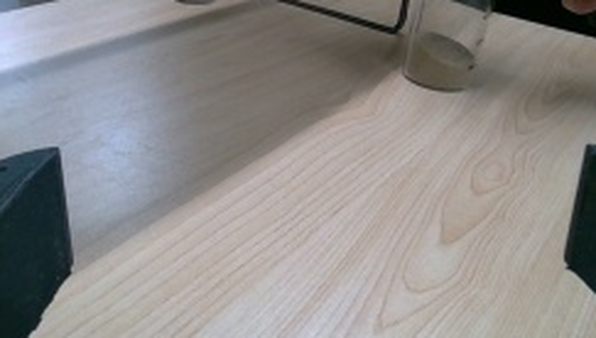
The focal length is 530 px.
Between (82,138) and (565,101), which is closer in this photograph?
(82,138)

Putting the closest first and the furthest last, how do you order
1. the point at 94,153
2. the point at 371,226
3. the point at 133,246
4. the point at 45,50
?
the point at 133,246 < the point at 371,226 < the point at 94,153 < the point at 45,50

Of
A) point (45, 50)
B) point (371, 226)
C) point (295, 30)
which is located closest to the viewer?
point (371, 226)

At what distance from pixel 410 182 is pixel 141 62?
307 mm

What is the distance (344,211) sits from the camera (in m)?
0.367

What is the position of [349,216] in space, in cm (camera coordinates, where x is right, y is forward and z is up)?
(3.4, 36.3, -3.1)

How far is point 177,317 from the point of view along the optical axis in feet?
0.903

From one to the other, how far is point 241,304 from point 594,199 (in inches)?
8.62

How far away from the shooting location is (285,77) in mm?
548

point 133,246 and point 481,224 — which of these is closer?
point 133,246

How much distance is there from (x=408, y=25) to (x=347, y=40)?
13.0 cm

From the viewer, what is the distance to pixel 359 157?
0.429 meters

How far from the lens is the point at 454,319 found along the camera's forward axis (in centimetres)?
29.8

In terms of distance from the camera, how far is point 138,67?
1.738ft

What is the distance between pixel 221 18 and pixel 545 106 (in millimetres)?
401

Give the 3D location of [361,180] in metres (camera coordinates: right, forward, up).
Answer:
(0.047, 0.402, -0.008)

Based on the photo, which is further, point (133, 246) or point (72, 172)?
point (72, 172)

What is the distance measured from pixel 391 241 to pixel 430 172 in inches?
3.82

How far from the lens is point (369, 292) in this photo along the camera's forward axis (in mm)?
308

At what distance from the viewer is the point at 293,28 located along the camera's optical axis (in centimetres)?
68.0

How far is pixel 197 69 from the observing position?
54.1 centimetres

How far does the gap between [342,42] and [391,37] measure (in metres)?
0.076

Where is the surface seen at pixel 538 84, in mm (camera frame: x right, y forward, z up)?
(263, 599, 94)
